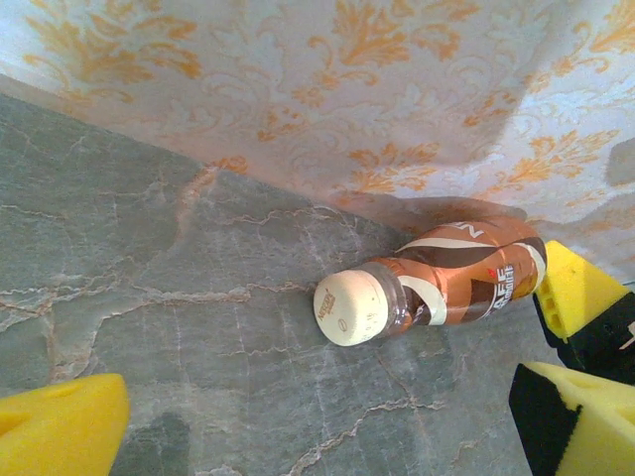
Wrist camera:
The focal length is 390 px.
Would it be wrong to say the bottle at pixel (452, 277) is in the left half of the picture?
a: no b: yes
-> b
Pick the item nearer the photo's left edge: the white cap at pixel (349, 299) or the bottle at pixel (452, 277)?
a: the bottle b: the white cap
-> b
